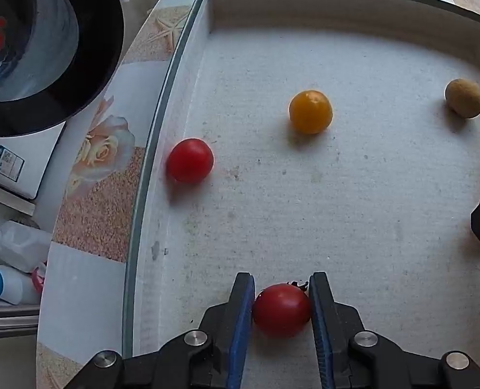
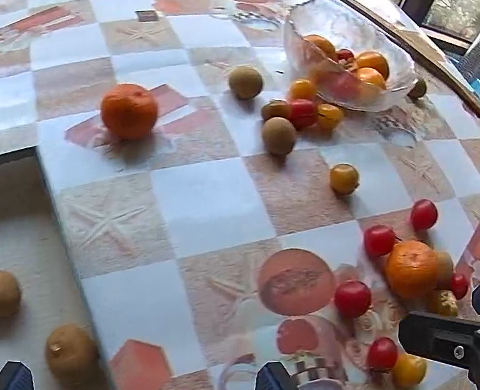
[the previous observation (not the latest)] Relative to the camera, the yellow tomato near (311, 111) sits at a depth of 135 mm.
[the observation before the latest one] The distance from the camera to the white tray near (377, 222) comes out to 131 mm.
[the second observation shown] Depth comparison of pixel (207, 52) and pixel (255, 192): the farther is pixel (207, 52).
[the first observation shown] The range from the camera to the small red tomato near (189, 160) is 134 mm.
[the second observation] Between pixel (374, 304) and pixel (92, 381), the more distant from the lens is pixel (374, 304).
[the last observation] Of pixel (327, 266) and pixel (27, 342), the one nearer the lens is pixel (27, 342).
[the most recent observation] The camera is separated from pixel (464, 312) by 251 mm.
